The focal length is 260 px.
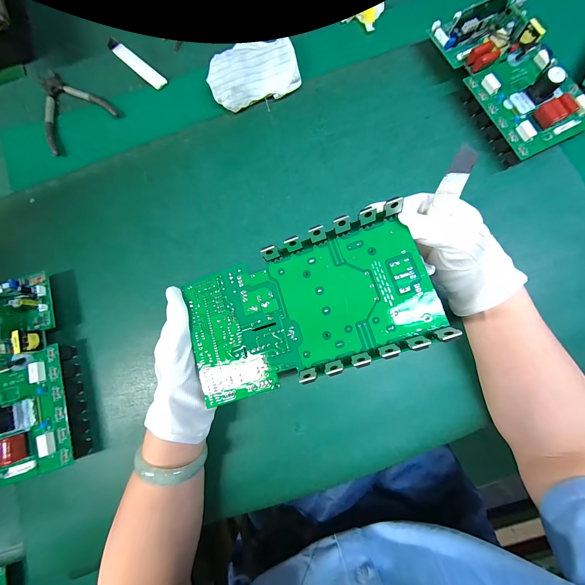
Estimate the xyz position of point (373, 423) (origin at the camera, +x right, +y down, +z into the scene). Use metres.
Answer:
(0.096, 0.154, 0.303)

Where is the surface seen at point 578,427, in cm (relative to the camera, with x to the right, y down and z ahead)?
(27.1, 12.8, 24.4)

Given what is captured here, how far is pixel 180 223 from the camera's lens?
35.7 centimetres

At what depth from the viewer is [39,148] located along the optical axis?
1.247 ft

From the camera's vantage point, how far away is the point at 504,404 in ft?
0.901

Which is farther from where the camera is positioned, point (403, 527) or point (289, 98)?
point (289, 98)

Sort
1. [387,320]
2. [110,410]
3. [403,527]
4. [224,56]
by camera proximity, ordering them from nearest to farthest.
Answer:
[387,320] → [403,527] → [110,410] → [224,56]

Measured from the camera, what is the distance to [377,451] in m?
0.299

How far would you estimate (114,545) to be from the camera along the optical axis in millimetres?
249

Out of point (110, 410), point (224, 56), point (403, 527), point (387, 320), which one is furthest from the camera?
point (224, 56)

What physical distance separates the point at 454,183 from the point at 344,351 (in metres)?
0.172

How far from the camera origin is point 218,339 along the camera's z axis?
0.256 meters

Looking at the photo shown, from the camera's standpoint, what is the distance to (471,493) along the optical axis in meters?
0.385

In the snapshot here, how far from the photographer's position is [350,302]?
23.6 cm

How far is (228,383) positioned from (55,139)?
0.448 meters

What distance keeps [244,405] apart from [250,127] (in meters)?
0.387

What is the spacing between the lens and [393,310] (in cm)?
22.7

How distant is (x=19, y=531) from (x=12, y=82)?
2.075ft

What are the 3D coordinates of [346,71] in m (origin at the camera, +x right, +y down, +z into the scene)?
(0.080, -0.327, 0.381)

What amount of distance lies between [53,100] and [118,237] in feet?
0.826

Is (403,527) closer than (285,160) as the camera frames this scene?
Yes

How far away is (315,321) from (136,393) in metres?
0.256

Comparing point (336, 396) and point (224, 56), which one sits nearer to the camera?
point (336, 396)
